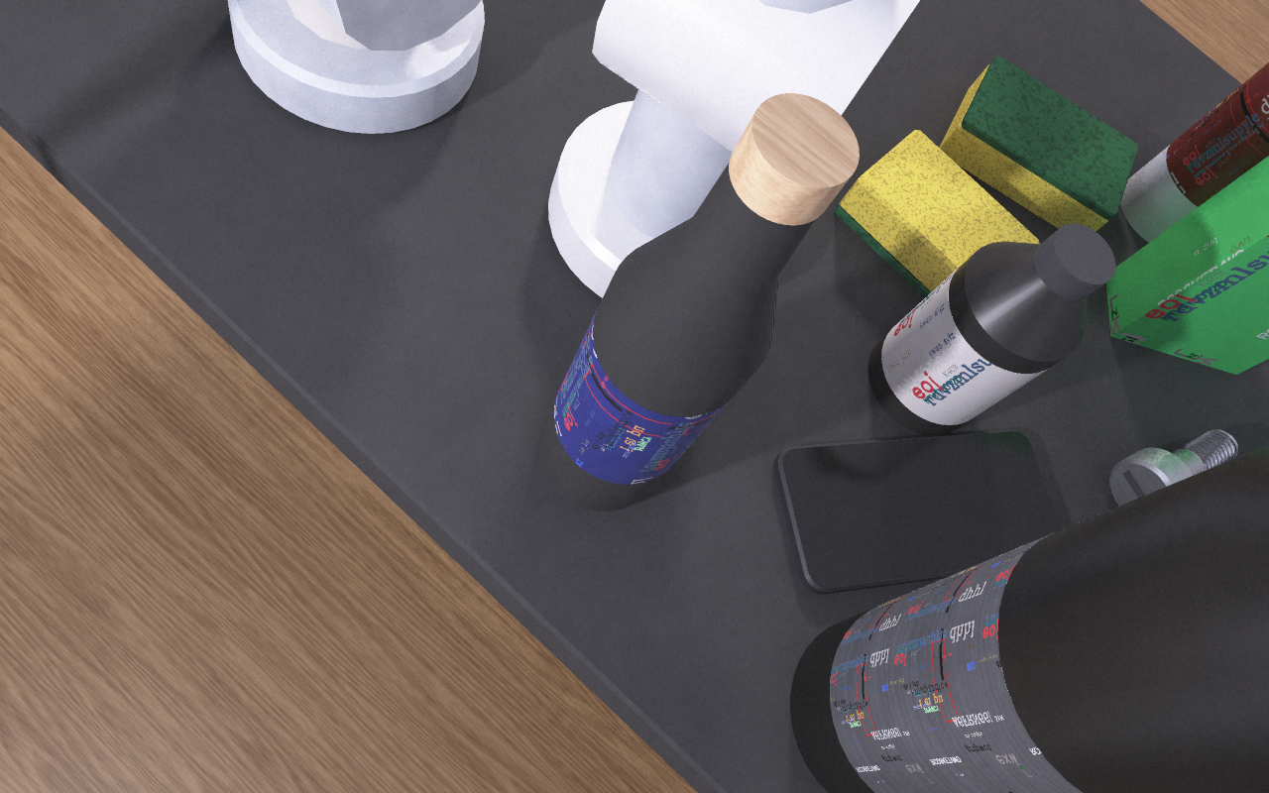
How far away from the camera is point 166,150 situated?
0.45 metres

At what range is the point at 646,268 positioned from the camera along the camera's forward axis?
0.30m

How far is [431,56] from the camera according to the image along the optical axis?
0.47 m

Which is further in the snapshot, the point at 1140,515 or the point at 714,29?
the point at 714,29

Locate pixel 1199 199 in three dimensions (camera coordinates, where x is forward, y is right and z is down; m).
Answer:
(0.567, 0.341, -0.119)

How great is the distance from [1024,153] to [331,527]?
75.9 centimetres

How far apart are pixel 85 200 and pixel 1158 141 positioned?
0.66 meters

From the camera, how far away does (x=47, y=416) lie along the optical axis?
96.5cm

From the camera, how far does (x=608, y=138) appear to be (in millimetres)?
478

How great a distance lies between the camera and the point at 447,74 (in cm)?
47.1

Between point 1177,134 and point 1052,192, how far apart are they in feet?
0.55

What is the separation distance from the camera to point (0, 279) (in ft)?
3.31

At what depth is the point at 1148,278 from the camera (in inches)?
21.39

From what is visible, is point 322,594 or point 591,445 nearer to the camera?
point 591,445

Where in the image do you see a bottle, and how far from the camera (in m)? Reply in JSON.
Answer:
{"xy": [988, 329], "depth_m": 0.418}

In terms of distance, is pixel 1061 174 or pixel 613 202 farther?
pixel 1061 174

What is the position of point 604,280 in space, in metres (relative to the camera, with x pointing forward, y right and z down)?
(0.463, -0.015, -0.057)

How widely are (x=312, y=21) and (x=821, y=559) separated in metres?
0.35
